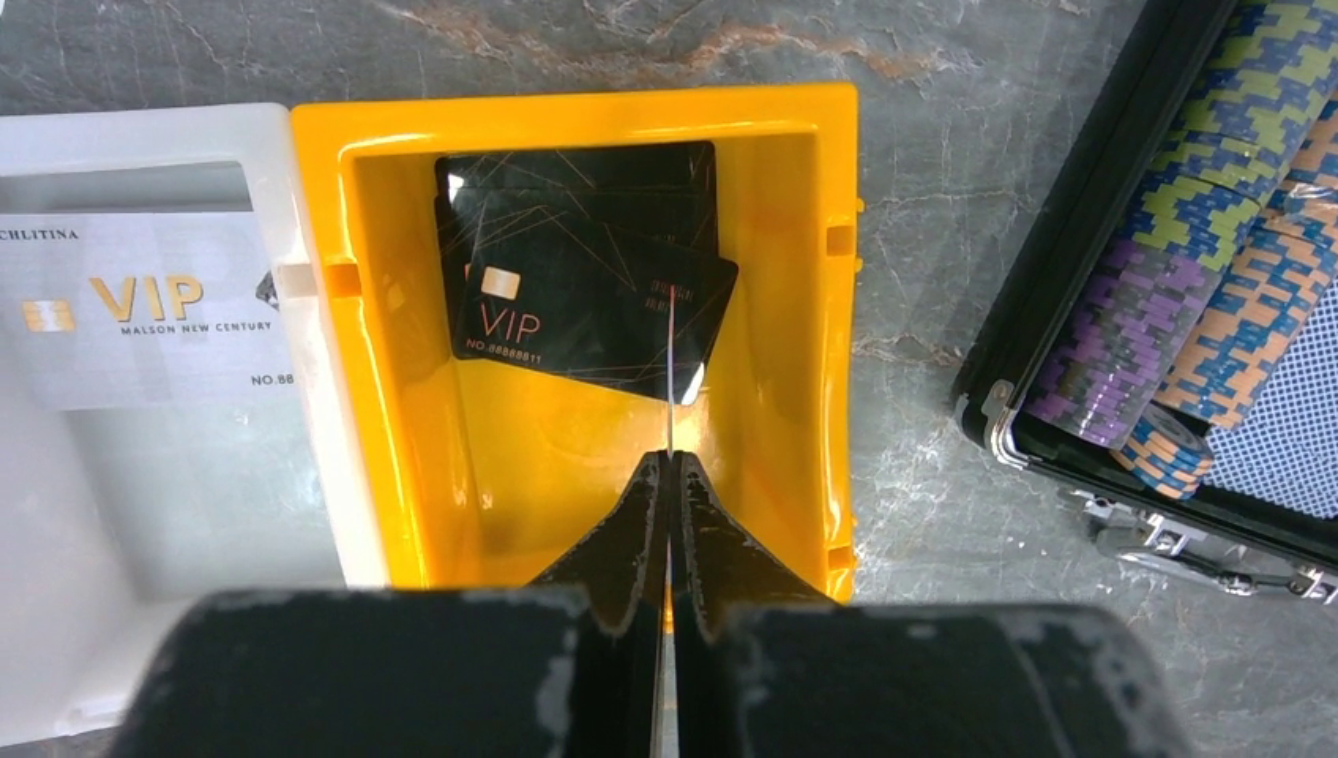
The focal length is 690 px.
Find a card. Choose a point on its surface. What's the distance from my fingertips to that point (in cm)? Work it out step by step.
Where the fingertips would meet: pixel (670, 466), depth ≈ 14.9 cm
Card: pixel (568, 285), depth ≈ 22.3 cm
Ahead = object depth − fingertip depth = 22.3 − 14.9 = 7.4 cm
Right of the fingertips ≈ -3.4 cm
Down from the fingertips ≈ -5.0 cm
Total distance = √(ahead² + right² + down²) = √(7.4² + (-3.4)² + (-5.0)²) = 9.6 cm
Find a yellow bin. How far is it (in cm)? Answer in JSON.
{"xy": [504, 449], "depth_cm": 24.3}
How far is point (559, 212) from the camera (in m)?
0.216
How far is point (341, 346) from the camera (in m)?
0.148
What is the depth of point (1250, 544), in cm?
27.5
